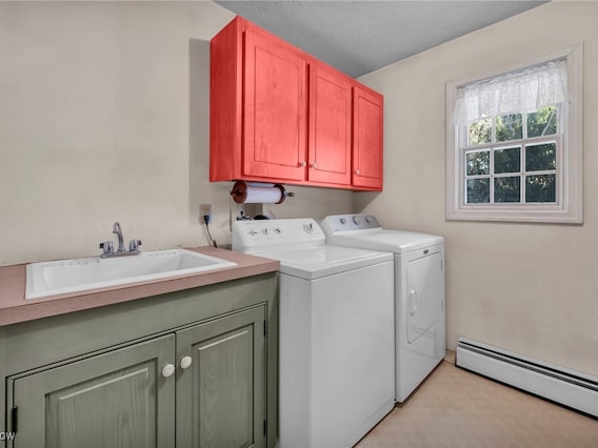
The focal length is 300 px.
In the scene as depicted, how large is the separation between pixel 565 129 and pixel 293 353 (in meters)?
2.12

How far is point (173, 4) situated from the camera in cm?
172

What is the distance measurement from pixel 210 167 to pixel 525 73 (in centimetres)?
220

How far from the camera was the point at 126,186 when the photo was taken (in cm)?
156

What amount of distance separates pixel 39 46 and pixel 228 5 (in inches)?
44.3

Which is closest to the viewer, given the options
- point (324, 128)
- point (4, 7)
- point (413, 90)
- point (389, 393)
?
point (4, 7)

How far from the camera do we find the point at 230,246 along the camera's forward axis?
1990mm

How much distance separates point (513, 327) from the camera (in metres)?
2.08

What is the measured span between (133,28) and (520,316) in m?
2.97

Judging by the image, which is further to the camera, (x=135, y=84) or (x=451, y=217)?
(x=451, y=217)

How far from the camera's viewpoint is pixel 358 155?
2431mm

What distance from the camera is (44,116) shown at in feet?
4.35

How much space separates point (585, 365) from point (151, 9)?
3.28m

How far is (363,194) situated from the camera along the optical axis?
2944 millimetres

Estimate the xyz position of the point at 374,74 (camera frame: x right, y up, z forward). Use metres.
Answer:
(0.71, 1.42, 2.81)

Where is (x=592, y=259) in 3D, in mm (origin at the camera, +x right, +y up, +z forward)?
(1733, -209, 1784)

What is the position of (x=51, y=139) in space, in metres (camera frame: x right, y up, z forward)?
(-1.14, 0.39, 1.34)

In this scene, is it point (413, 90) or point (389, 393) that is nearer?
point (389, 393)

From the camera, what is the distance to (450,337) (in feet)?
7.83

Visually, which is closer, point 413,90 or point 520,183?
point 520,183

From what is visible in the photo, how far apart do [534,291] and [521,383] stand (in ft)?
1.94

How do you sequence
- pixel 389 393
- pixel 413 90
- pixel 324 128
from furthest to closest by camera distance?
pixel 413 90
pixel 324 128
pixel 389 393

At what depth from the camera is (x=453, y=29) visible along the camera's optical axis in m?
2.18
